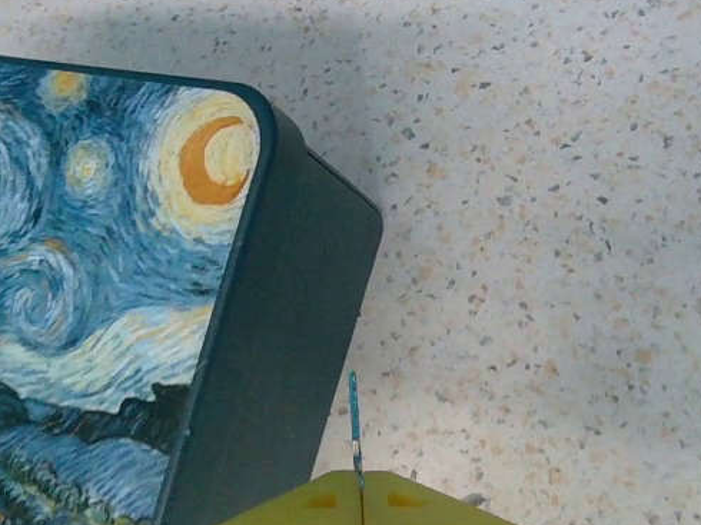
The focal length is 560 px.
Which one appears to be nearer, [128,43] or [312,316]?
[312,316]

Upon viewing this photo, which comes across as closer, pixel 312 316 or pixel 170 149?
pixel 170 149

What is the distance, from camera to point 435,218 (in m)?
0.179

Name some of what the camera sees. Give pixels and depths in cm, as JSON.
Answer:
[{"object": "box", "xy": [67, 303], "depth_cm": 13.0}, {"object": "counter", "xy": [582, 160], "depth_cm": 16.5}]

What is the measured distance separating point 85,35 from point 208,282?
0.201 metres

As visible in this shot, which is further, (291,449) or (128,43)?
(128,43)

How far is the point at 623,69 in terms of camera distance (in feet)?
0.544

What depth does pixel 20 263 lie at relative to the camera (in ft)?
0.456

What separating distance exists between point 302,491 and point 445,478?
0.093 metres

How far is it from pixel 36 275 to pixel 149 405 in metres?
0.048

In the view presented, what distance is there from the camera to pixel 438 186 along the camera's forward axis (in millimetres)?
181

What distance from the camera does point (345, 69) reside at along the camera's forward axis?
0.203 metres

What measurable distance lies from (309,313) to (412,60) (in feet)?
0.321

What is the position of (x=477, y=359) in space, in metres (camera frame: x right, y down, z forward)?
(0.038, 0.029, 0.165)

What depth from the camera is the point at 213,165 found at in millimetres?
121

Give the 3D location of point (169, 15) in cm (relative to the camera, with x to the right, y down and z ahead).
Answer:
(-7.6, -10.4, 24.2)

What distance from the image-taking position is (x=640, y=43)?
0.165m

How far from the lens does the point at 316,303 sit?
0.152 metres
